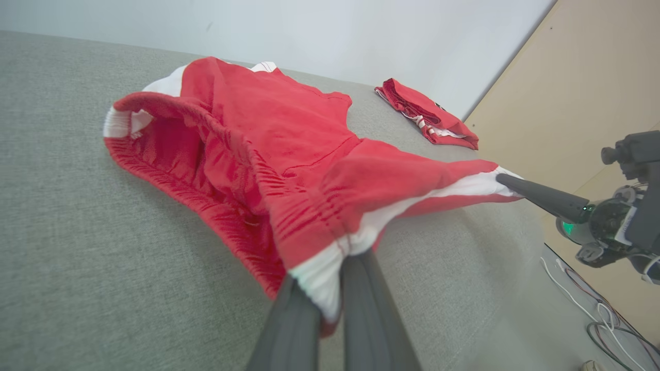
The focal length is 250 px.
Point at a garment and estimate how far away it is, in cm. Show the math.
Pixel: (445, 130)
Edges: (382, 85), (468, 147)
Span in pixels = sqrt((468 - 382)**2 + (147 - 85)**2) = 106 px
True span ~ 21.8 cm
Depth = focal length * true span / span in pixels = 250 * 21.8 / 106 = 51.4 cm
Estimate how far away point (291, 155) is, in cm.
23.7
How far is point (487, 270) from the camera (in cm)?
28.3
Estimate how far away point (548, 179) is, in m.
1.22
